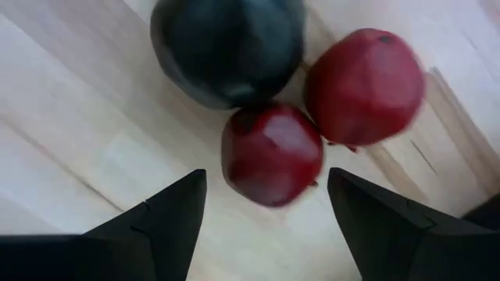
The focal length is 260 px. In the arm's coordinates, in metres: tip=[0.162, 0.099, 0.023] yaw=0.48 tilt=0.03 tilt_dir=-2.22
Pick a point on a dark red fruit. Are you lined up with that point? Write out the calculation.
Dark red fruit: pixel (271, 139)
Going straight down, the gripper lands at: (272, 181)
Offset right in the image ≈ -0.001 m
Offset up in the image ≈ 0.022 m
Image right, in the arm's axes = (cos(yaw), sin(yaw)) = (cos(0.48), sin(0.48)) = (0.887, 0.462)
Image up, in the arm's axes = (-sin(yaw), cos(yaw)) = (-0.462, 0.887)
Move = offset right × image right + offset up × image up = -0.001 × (0.887, 0.462) + 0.022 × (-0.462, 0.887) = (-0.011, 0.019) m
New position = tip + move = (0.162, 0.099) + (-0.011, 0.019) = (0.151, 0.118) m
Distance to move = √((-0.011)² + 0.019²) = 0.022 m
Lined up (within 0.02 m)? 0.022 ≥ 0.02, so no
